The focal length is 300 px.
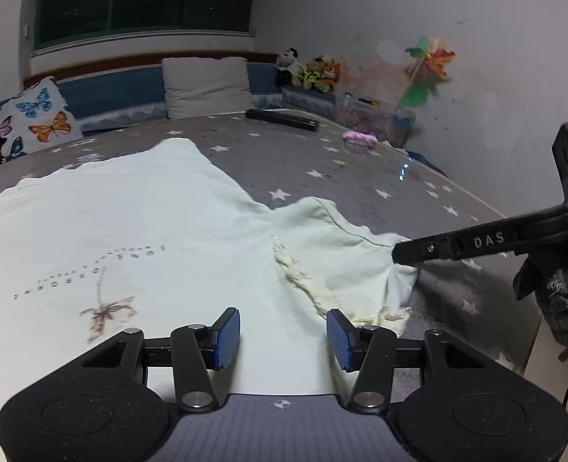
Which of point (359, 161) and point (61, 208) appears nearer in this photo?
point (61, 208)

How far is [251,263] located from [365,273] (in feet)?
0.276

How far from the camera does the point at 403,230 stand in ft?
1.004

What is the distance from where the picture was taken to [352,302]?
0.612 feet

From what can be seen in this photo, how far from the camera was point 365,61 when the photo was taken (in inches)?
63.94

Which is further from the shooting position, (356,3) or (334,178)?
(356,3)

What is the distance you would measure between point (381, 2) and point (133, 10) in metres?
1.953

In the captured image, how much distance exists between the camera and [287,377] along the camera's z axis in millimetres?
149

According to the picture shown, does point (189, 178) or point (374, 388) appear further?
point (189, 178)

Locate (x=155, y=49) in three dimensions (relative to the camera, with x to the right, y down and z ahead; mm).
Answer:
(-1048, -1502, 1928)

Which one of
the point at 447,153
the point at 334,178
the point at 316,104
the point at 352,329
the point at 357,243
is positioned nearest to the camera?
the point at 352,329

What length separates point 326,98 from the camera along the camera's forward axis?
1.729 meters

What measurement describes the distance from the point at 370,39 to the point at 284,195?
5.768 feet

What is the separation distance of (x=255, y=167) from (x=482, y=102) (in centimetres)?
137.5

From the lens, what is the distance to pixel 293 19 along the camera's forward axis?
197.1cm

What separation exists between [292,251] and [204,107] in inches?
67.22

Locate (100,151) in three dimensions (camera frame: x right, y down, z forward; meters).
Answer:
(-0.297, -0.132, 0.401)

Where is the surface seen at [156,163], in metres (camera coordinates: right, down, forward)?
(-0.167, -0.090, 0.355)

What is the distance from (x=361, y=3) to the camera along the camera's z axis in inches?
57.36

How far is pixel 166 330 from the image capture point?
163mm

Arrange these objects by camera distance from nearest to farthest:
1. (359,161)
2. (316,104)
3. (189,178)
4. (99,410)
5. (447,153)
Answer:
(99,410) < (189,178) < (359,161) < (447,153) < (316,104)

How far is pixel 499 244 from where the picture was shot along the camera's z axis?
149 millimetres

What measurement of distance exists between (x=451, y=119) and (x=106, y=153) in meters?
1.548
